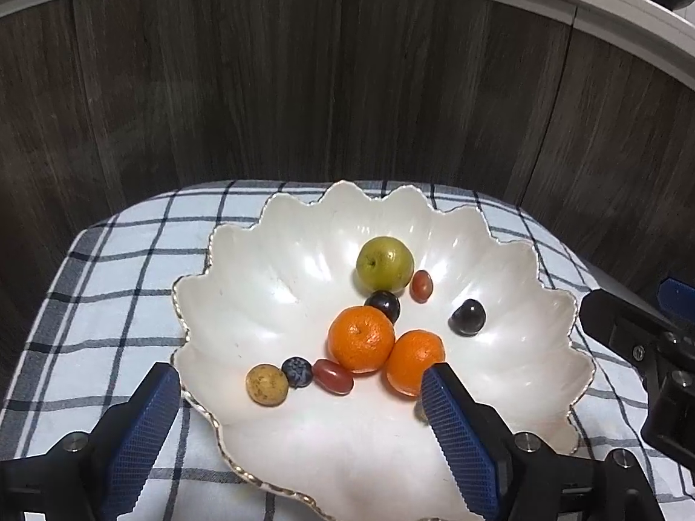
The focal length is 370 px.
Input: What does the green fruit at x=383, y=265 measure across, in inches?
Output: approximately 1.9 inches
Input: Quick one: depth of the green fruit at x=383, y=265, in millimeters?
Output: approximately 286 millimeters
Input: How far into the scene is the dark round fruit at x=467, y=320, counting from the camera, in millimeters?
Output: approximately 274 millimeters
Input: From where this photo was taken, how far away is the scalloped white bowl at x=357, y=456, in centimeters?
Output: approximately 20.9 centimeters
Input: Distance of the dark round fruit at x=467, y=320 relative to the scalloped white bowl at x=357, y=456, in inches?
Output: approximately 5.5 inches
